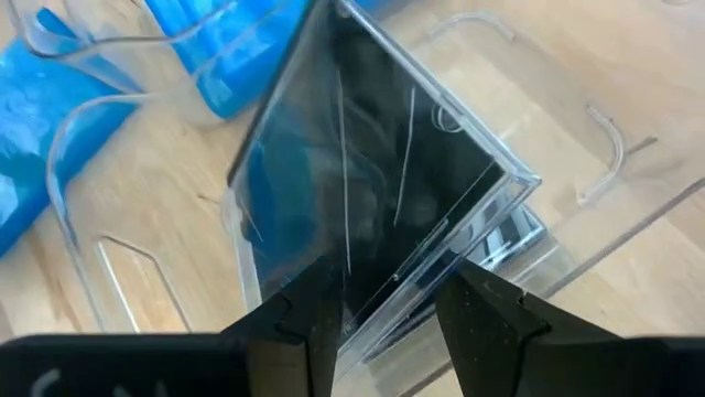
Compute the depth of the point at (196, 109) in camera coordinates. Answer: around 27.2 cm
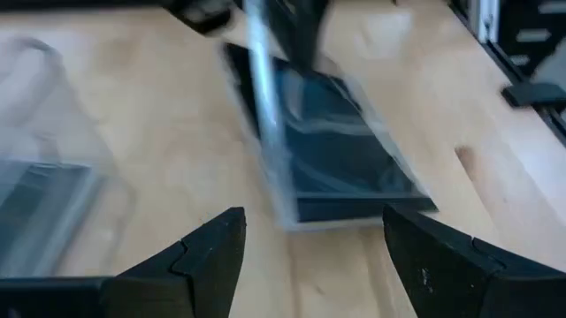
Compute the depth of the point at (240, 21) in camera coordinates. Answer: around 31.6 cm
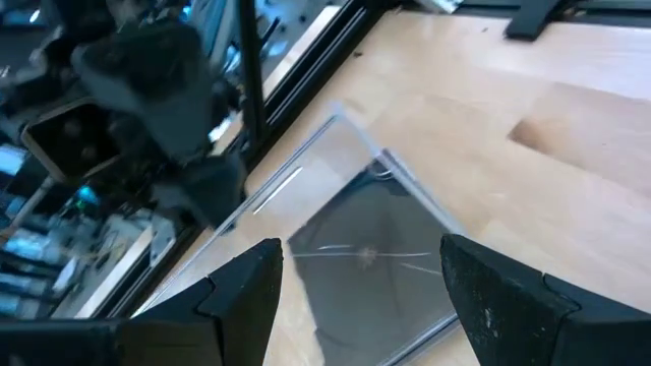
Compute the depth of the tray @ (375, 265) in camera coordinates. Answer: around 21.8 cm
